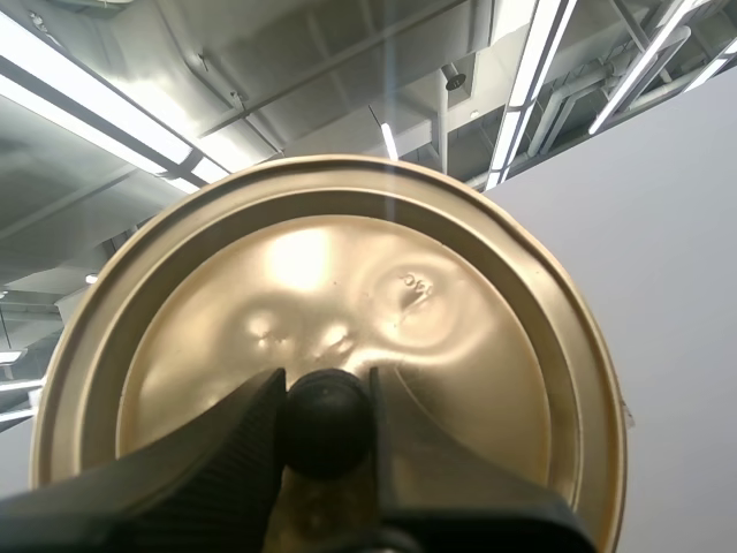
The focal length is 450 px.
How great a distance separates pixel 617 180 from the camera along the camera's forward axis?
516mm

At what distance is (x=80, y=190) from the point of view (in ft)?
6.947

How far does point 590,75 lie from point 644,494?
309.4 cm

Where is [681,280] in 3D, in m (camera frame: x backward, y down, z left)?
(-0.454, 0.005, -0.311)

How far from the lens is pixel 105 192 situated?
86.61 inches

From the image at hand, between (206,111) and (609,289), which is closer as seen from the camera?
(609,289)

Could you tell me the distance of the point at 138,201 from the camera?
92.46 inches

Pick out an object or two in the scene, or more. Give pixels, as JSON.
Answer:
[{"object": "lid", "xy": [347, 278]}]

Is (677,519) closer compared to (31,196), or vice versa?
(677,519)

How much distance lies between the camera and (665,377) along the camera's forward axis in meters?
0.422

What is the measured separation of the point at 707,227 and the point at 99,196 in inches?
97.52

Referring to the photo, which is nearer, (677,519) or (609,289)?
(677,519)

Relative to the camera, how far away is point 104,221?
94.65 inches

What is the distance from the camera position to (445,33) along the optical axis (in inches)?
79.41

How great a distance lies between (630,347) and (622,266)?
3.63 inches

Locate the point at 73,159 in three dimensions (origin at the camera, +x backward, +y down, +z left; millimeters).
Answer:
(-1927, -504, 1320)

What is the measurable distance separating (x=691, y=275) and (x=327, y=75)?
188.6 centimetres

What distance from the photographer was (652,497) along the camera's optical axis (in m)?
0.389
